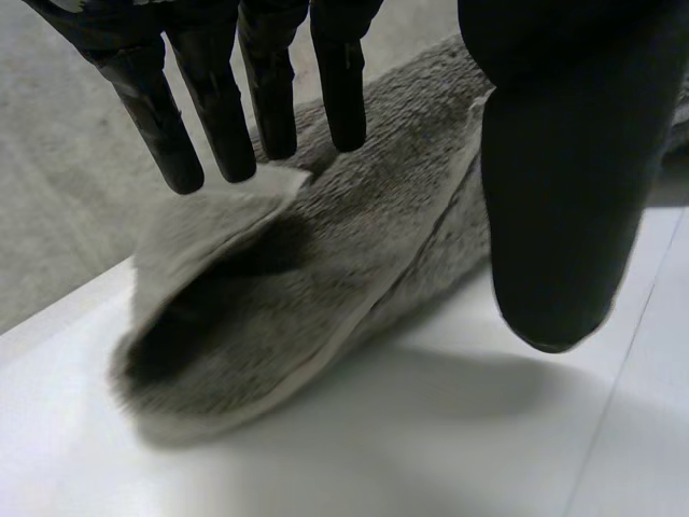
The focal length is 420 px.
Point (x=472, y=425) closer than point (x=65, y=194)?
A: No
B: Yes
B
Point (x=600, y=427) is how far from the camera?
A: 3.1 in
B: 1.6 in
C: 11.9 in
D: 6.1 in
D
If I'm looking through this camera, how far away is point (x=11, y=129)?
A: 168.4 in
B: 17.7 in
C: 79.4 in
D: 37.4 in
B
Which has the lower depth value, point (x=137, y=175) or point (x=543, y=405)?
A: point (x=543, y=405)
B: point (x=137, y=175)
A
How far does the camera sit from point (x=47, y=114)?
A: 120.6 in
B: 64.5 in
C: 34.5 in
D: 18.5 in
D
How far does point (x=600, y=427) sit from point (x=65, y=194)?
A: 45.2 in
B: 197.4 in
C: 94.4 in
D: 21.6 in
D
